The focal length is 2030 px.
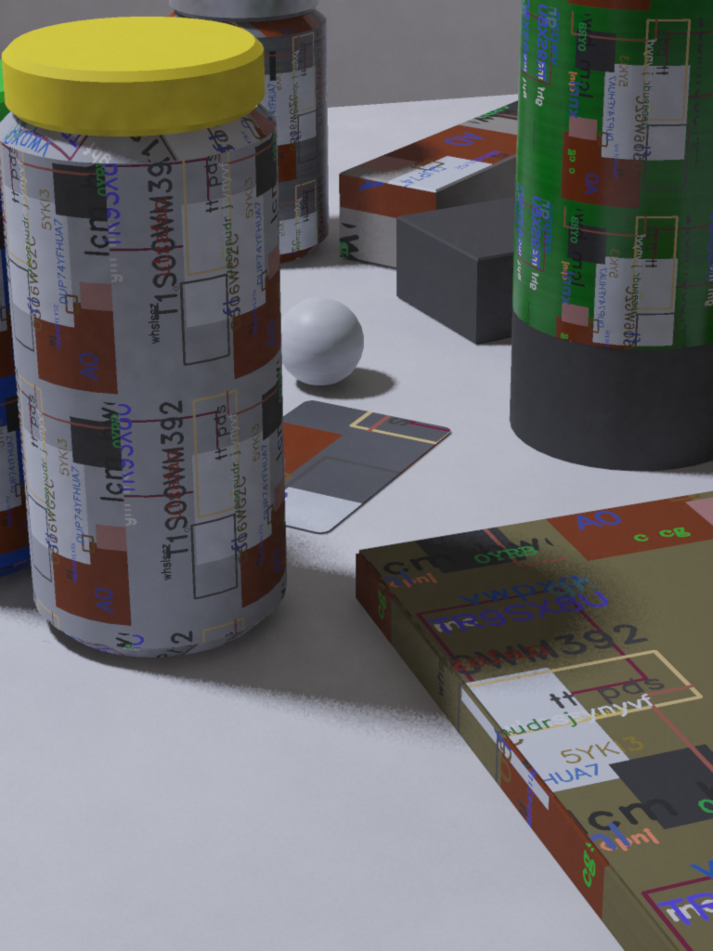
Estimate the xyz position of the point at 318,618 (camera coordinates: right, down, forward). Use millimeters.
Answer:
(-10, 38, 539)

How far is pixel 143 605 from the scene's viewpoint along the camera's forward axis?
1.665 ft

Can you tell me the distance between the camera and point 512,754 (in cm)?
45.5

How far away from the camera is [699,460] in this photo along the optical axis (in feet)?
2.057

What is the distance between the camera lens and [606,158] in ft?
1.920

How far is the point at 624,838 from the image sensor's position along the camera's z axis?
422 mm

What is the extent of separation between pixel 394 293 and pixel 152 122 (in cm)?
32.0

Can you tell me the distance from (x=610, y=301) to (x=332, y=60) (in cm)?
283.4

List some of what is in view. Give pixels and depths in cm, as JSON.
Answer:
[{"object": "jar", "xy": [147, 329], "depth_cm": 47.7}, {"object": "card", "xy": [344, 460], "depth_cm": 63.0}]

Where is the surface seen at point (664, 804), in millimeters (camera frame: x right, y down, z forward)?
(66, 70, 433)

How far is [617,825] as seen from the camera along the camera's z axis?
42.6cm

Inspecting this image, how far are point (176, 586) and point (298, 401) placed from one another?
0.588ft

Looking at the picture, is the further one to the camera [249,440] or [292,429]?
[292,429]

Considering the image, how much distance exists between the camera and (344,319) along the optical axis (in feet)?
2.213

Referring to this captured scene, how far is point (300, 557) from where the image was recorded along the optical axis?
571 mm

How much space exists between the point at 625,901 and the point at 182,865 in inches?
3.82

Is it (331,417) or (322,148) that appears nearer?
(331,417)

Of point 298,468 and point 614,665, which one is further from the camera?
point 298,468
